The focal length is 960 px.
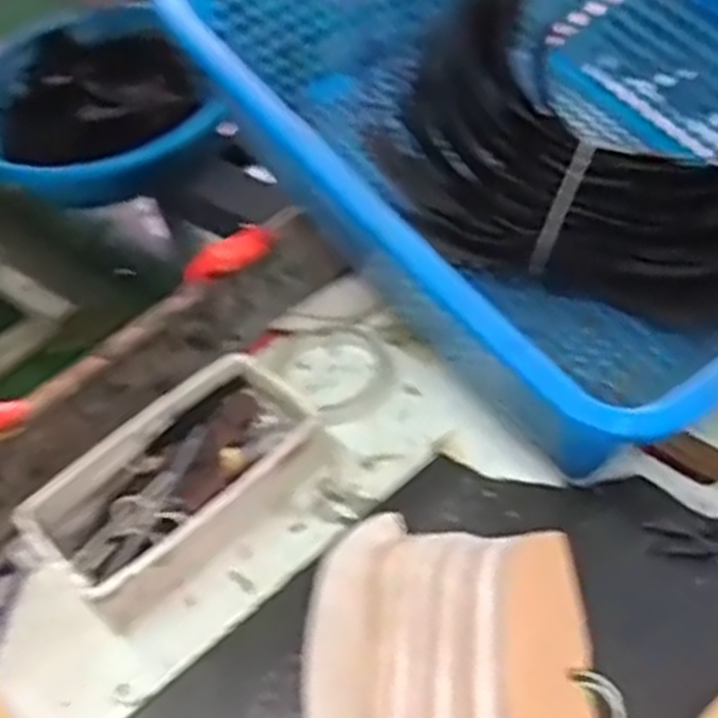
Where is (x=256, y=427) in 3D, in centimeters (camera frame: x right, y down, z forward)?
(-7.2, 4.9, 68.8)

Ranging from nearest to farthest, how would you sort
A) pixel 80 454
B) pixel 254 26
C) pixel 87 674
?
pixel 87 674
pixel 80 454
pixel 254 26

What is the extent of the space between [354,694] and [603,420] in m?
0.199

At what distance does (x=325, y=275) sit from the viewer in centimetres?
76.3

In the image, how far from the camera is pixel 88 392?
67.5 centimetres

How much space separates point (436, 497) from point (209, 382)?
185 mm

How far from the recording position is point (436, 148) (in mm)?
670

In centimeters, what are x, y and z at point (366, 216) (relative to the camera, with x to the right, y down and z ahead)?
(0.5, -8.3, 56.0)

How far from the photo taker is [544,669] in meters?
0.513

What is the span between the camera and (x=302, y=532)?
647mm

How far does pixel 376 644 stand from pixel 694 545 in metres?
0.207

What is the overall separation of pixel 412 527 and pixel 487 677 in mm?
149

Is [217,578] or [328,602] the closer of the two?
[328,602]

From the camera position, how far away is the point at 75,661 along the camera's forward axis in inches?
23.80

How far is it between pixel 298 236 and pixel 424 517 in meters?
0.250

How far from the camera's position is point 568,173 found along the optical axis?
2.138 ft

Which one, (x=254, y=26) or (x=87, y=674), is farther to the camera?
(x=254, y=26)

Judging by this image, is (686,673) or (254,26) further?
(254,26)

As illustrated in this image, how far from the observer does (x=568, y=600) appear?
0.548 metres

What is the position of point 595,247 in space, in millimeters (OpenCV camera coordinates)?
(162, -77, 652)

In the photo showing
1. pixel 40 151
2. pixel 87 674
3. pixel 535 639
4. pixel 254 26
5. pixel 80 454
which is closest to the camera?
pixel 535 639

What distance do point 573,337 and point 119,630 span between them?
0.359m

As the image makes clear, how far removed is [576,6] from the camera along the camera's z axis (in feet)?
2.632
